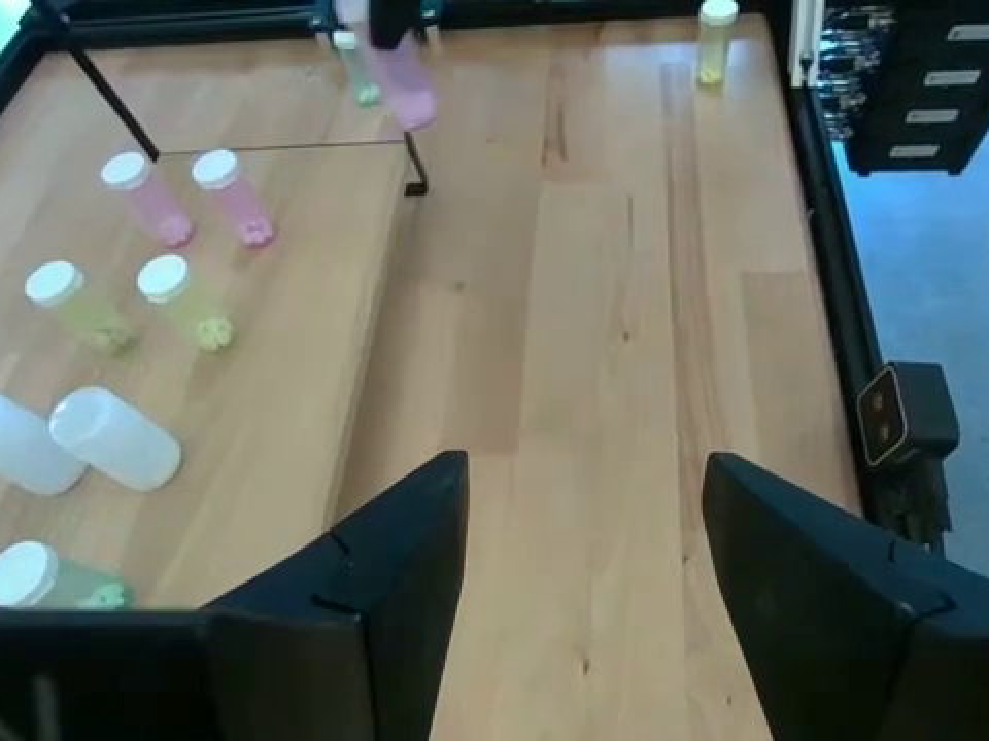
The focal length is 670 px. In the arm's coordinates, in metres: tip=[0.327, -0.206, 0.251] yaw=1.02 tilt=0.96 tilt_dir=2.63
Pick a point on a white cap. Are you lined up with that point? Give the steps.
White cap: pixel (21, 569)
Going straight down, the gripper lands at: (576, 718)
Error right in the image: about -0.229 m
Error up in the image: about 0.044 m
Image right, in the arm's axes = (cos(yaw), sin(yaw)) = (cos(1.02), sin(1.02)) = (0.523, 0.852)
Image up, in the arm's axes = (-sin(yaw), cos(yaw)) = (-0.852, 0.523)
Move = error right * image right + error up * image up = -0.229 * (0.523, 0.852) + 0.044 * (-0.852, 0.523) = (-0.157, -0.172) m
Goal = tip + move = (0.327, -0.206) + (-0.157, -0.172) = (0.170, -0.378) m
Distance to move = sqrt((-0.157)^2 + (-0.172)^2) = 0.233 m
Lined up (within 0.02 m)? 0.233 >= 0.02, so no
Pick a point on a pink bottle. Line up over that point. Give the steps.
Pink bottle: pixel (132, 178)
Going straight down, the gripper lands at: (576, 718)
Error right in the image: about -0.257 m
Error up in the image: about 0.280 m
Image right, in the arm's axes = (cos(yaw), sin(yaw)) = (cos(1.02), sin(1.02)) = (0.523, 0.852)
Image up, in the arm's axes = (-sin(yaw), cos(yaw)) = (-0.852, 0.523)
Move = error right * image right + error up * image up = -0.257 * (0.523, 0.852) + 0.280 * (-0.852, 0.523) = (-0.373, -0.073) m
Goal = tip + move = (0.327, -0.206) + (-0.373, -0.073) = (-0.046, -0.279) m
Distance to move = sqrt((-0.373)^2 + (-0.073)^2) = 0.380 m
Lined up before the move (within 0.02 m)? 0.380 >= 0.02, so no
